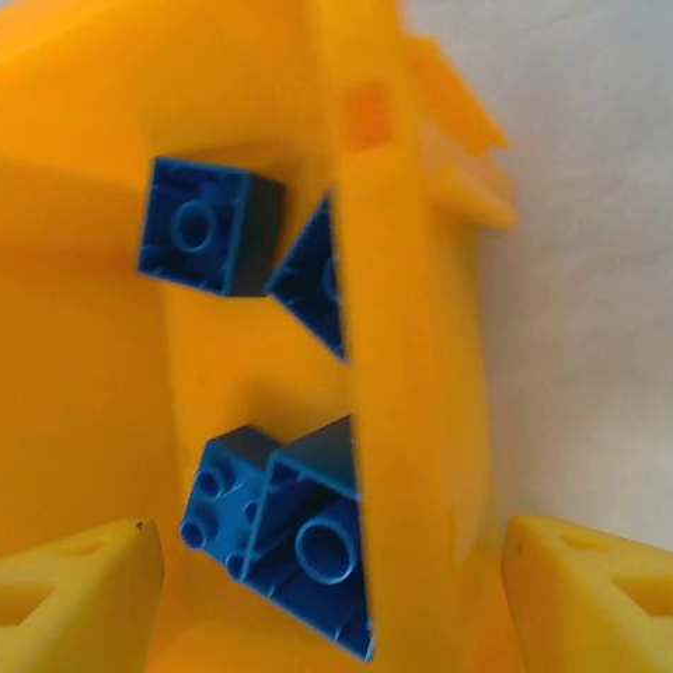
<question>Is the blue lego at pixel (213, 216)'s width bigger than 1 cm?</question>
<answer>Yes</answer>
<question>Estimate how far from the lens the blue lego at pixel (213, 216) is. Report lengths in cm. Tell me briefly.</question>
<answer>13.1 cm.</answer>
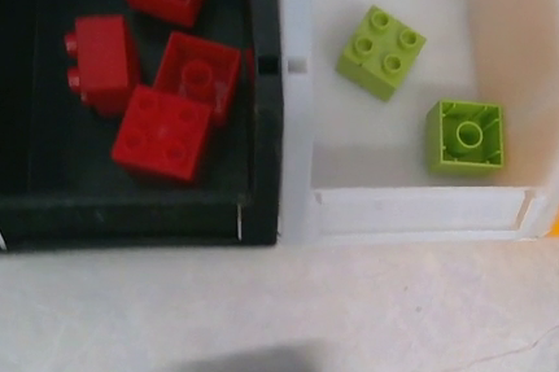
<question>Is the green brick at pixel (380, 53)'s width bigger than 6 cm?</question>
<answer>No</answer>
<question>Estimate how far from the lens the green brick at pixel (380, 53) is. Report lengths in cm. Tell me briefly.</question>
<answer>24.6 cm.</answer>
